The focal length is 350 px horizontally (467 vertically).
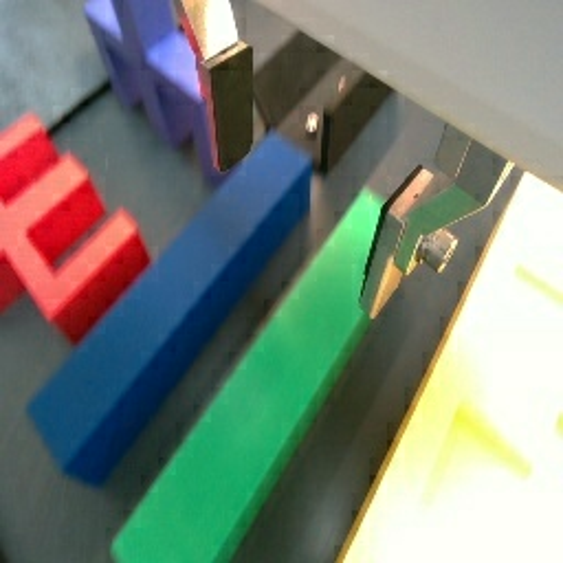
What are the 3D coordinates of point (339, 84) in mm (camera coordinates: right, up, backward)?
(61, 140, -321)

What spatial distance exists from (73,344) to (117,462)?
7.2 cm

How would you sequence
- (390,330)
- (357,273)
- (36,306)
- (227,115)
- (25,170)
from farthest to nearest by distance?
(25,170), (36,306), (390,330), (357,273), (227,115)

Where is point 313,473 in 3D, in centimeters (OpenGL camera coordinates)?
(2.1, -7.8, -18.8)

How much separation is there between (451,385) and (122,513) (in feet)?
0.57

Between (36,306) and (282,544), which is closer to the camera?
(282,544)

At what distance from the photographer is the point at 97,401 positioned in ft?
0.57

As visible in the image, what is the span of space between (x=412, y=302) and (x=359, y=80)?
0.13 m

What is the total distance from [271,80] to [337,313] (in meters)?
0.18

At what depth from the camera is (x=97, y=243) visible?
0.745 ft

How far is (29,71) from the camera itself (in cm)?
31.3

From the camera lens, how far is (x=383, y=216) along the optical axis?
0.367 feet

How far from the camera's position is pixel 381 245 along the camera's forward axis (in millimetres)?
116

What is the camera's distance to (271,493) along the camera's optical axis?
0.18 m

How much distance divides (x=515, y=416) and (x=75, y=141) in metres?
0.37

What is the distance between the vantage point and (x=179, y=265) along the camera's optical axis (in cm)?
20.7

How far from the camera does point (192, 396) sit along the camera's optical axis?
211 mm

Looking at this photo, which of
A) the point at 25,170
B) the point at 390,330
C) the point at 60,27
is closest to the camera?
the point at 390,330

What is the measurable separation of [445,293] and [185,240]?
0.569 feet

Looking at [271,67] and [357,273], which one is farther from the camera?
[271,67]

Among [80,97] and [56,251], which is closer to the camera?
[56,251]

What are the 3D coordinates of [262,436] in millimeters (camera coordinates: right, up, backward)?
(-6, -54, -163)

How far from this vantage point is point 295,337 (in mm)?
184
